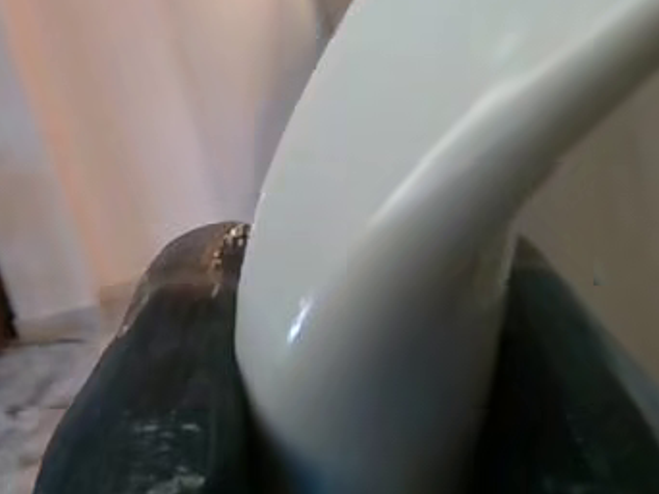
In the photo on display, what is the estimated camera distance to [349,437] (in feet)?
0.198

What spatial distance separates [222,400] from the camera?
6.0 cm

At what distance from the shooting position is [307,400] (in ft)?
0.195

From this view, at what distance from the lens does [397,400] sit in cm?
5.9

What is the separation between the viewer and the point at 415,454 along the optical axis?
63 millimetres
